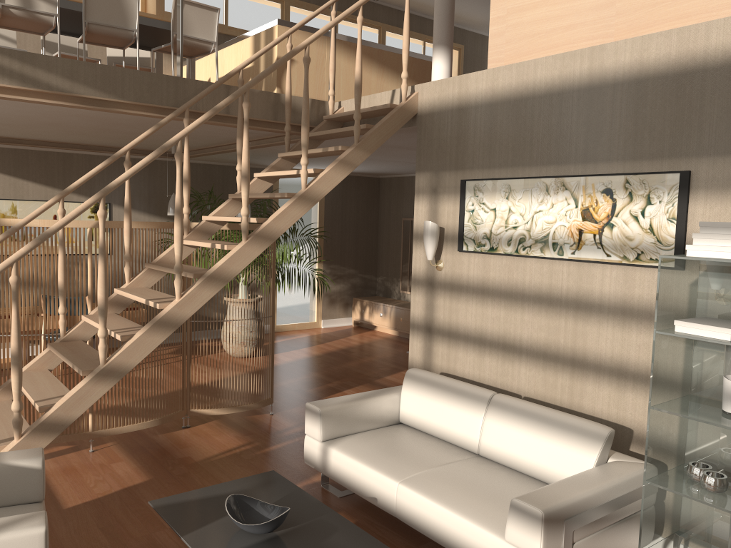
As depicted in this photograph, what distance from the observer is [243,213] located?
3871mm

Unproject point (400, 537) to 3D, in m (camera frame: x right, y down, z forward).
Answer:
(0.19, 1.43, 3.42)

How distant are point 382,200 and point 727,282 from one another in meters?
7.72

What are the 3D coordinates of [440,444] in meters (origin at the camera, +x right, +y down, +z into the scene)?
(0.44, 1.01, 3.74)

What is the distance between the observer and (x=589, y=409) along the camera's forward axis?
359 centimetres

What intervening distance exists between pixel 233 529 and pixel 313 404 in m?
1.09

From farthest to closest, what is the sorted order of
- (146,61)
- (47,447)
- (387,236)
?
(387,236) > (146,61) > (47,447)

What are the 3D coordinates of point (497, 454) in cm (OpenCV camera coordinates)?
(73, 99, 347)

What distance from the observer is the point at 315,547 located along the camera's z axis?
272cm

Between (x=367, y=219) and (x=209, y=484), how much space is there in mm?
6631

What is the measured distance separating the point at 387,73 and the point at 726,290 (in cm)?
509

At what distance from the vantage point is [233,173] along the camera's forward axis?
8683mm

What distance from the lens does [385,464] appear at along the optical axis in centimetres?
343

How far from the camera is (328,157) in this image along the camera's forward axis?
7.31m

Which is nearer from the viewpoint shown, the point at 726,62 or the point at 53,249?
the point at 726,62

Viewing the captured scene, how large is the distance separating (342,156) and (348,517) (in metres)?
2.29

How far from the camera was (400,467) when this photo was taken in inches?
133

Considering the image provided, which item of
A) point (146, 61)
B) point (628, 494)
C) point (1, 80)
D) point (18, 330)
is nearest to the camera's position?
point (628, 494)

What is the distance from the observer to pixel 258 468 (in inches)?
169

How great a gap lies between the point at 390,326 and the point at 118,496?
5.79 meters

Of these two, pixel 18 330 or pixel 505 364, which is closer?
pixel 18 330

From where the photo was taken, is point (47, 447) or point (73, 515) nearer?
point (73, 515)

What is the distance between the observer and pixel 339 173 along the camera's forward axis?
14.0 ft
